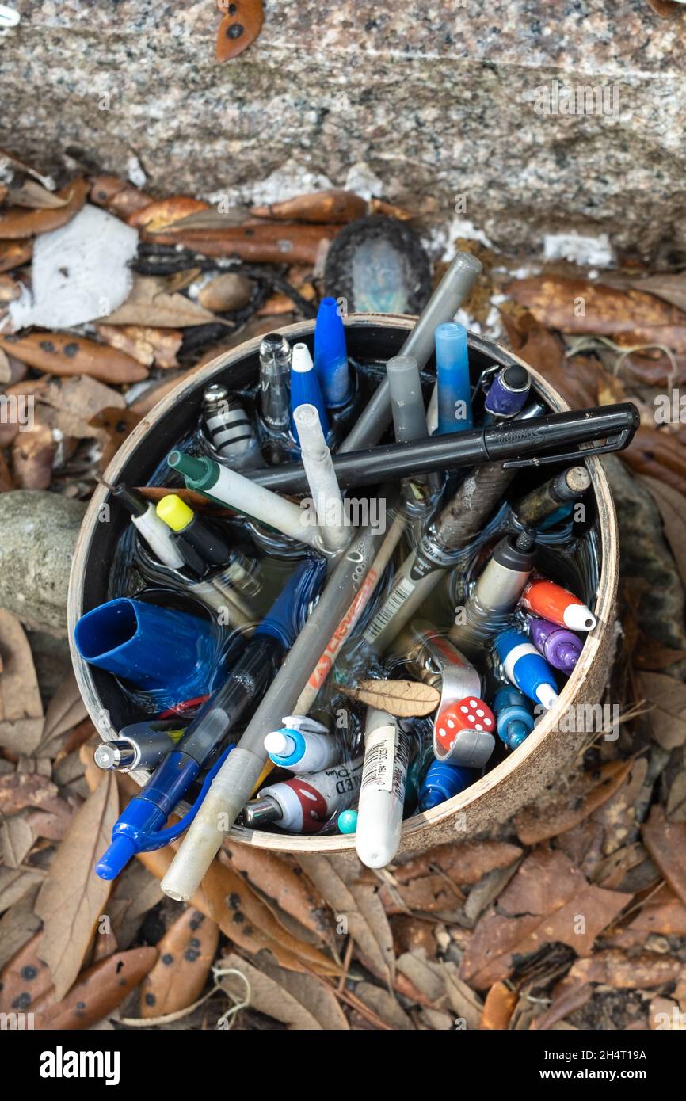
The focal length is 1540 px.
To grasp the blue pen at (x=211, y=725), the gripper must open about 0.011 m.
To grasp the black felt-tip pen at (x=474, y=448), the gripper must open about 0.011 m.
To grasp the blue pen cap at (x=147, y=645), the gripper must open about 0.026 m.
